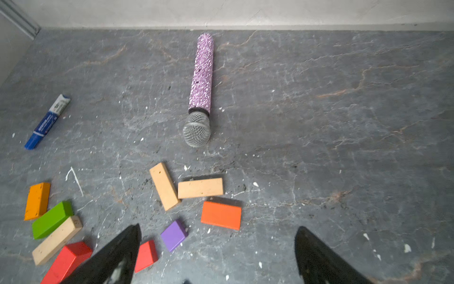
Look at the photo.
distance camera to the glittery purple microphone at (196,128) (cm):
26.2
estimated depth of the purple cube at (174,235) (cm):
24.2
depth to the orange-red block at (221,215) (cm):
24.3
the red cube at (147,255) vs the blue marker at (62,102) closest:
red cube
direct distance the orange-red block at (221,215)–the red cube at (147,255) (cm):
12.3
